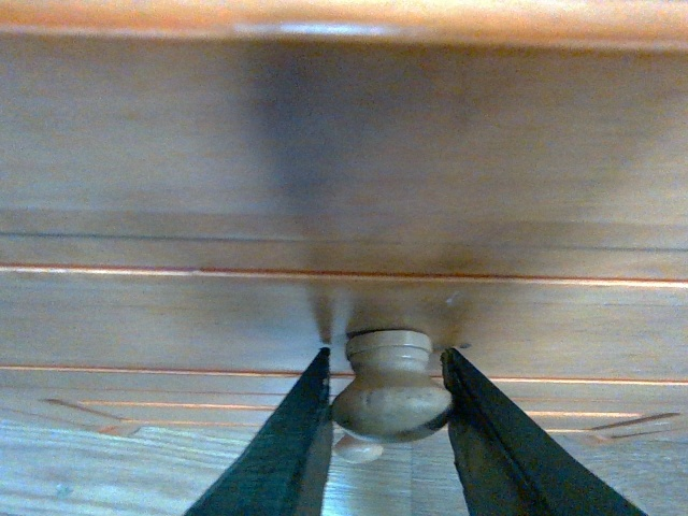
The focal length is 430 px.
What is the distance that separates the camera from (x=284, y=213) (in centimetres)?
5.6

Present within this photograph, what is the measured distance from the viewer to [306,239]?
61 millimetres

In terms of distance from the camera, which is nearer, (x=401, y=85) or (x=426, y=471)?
(x=401, y=85)

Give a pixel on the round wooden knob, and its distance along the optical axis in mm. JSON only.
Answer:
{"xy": [391, 393], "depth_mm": 81}

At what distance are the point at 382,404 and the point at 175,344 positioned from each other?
1.84 inches

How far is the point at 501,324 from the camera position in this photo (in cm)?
8.4

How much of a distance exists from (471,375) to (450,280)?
0.084 feet

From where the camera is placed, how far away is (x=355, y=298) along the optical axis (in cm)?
7.4

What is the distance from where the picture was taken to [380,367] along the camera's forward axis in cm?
8.5

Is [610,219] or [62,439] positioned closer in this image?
[610,219]

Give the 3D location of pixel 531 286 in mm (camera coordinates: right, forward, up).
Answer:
(30, 68, -4)

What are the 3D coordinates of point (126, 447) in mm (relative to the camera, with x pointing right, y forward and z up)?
(-195, 378, -165)

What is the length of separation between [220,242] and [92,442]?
16.29 inches

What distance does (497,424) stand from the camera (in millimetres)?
72

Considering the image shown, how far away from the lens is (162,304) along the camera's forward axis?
7.4 centimetres

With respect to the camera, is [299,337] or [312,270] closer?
[312,270]

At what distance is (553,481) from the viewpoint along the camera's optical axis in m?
0.061

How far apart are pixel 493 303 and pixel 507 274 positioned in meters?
0.011
